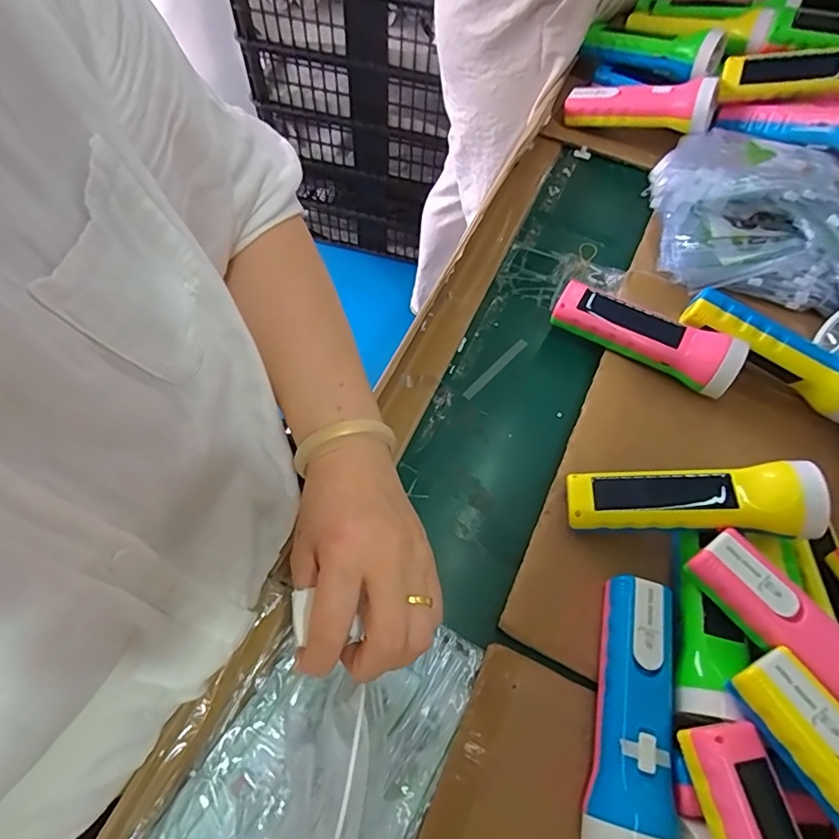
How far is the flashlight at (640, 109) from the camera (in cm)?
62.0
